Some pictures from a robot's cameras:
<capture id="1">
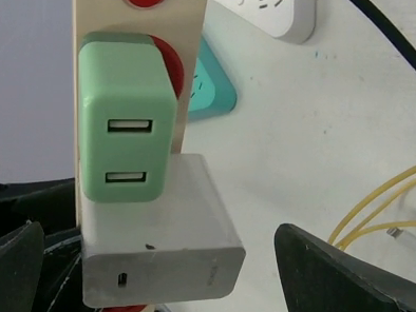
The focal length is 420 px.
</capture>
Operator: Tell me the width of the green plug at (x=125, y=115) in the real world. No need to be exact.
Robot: 3cm
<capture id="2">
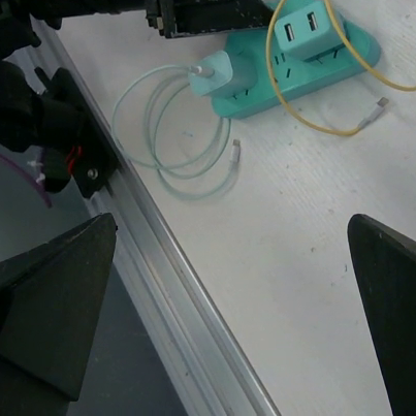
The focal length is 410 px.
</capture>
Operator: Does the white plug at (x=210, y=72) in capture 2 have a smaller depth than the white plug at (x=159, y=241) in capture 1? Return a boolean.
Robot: false
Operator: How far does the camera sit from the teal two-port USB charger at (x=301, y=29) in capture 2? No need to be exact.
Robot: 30cm
